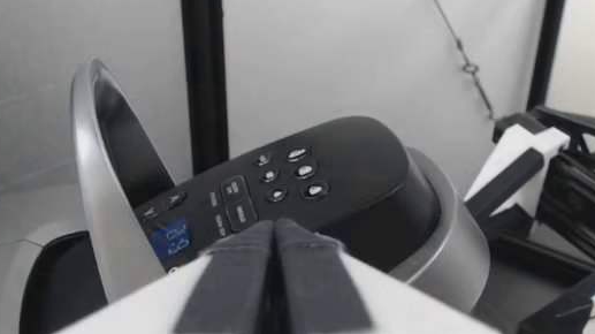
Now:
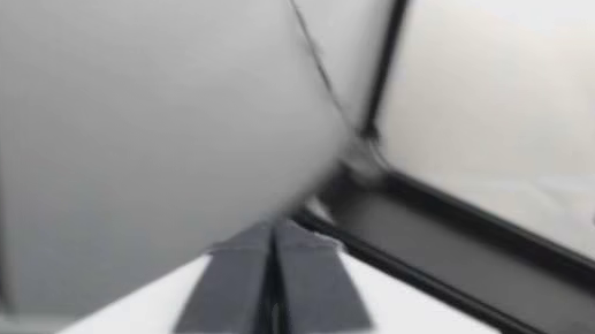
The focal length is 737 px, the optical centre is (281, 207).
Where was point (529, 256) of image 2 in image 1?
out of view
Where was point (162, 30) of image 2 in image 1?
[345, 52]
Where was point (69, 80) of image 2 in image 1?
[279, 93]
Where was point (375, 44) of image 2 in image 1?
[527, 63]
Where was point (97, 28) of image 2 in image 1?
[298, 51]
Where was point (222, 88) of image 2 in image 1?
[394, 102]
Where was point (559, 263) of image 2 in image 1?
out of view
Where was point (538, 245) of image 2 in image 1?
out of view
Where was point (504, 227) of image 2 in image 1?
out of view
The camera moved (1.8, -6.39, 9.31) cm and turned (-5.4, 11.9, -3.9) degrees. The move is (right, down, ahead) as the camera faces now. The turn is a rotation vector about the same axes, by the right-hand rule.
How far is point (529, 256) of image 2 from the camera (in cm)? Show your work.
Match in image 1: out of view, so can't triangulate
Depth ~ 84.3 cm
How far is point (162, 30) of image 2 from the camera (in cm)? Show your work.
Match in image 1: (345, 52)
Lens distortion: small
With the camera's turn undone = (345, 52) rotated by (5.4, -11.9, 3.9) degrees = (204, -23)
Parallax in y = -23 - 30 = -53 px
Pixels from centre = -23 - 207 = -230 px
Depth = (focal length * move down - pixels from centre * move ahead) / parallax = (737 * (-6.39) - (-230) * 9.31) / (-53) = (-4709.43 - (-2141.3)) / (-53) = -2568.13 / (-53) = 48.5 cm
